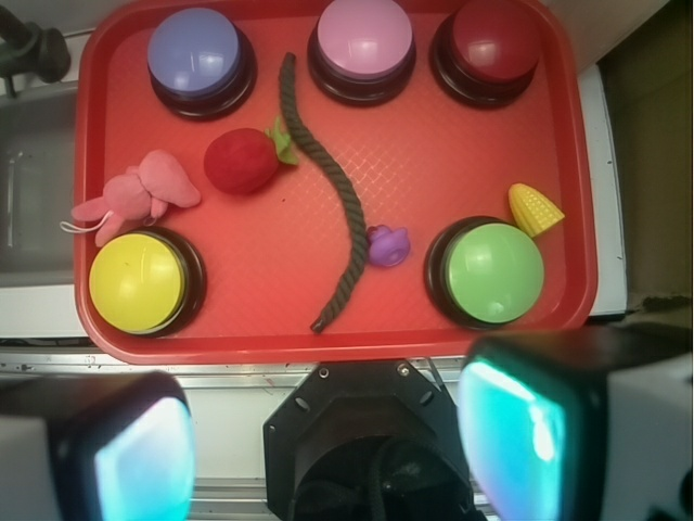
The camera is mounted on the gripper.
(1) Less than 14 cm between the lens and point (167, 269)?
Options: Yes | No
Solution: No
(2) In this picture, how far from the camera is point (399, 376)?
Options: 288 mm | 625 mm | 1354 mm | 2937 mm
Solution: 288 mm
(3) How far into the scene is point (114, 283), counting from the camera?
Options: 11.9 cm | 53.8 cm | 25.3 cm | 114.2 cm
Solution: 25.3 cm
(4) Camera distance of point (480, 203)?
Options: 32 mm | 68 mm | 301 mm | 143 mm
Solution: 301 mm
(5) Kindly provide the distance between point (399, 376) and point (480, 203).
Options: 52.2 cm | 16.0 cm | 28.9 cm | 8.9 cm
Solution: 16.0 cm
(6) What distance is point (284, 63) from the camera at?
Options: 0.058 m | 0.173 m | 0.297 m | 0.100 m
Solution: 0.297 m
